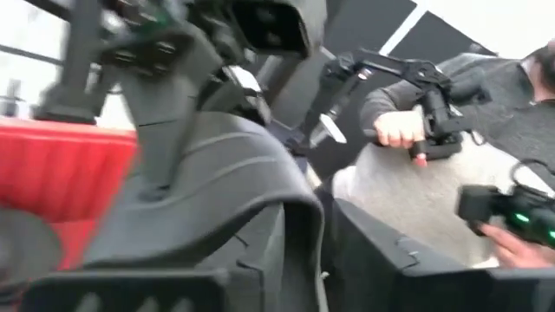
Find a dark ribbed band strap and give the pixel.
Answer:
(234, 199)

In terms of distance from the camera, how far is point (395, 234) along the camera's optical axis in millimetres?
76

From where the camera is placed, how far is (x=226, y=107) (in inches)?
6.94

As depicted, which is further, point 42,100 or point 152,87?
point 42,100

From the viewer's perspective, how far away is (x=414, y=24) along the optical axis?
2.542 meters

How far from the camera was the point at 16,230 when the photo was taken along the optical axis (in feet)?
1.116

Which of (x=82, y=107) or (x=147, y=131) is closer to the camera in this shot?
(x=147, y=131)

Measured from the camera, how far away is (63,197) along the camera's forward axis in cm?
42.5

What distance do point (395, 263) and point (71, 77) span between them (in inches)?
21.06

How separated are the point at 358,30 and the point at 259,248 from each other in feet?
10.736

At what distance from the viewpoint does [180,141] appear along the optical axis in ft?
0.444

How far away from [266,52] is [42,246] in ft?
1.237

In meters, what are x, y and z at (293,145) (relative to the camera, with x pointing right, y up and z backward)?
(0.044, 0.044, -0.894)

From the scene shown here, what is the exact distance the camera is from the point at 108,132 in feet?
1.308

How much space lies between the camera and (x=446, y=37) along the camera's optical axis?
7.679 feet

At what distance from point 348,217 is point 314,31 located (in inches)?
5.11

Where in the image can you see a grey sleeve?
(392, 98)

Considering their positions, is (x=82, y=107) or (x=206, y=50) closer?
(x=206, y=50)

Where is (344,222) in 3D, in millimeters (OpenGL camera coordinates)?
(20, -19, -86)
